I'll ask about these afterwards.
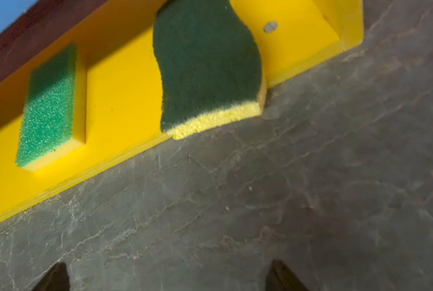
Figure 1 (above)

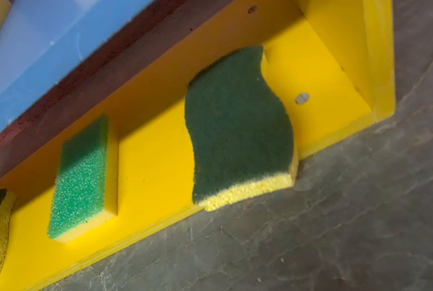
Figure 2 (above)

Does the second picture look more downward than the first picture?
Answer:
no
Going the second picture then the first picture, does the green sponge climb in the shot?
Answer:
yes
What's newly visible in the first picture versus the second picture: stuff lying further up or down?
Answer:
down
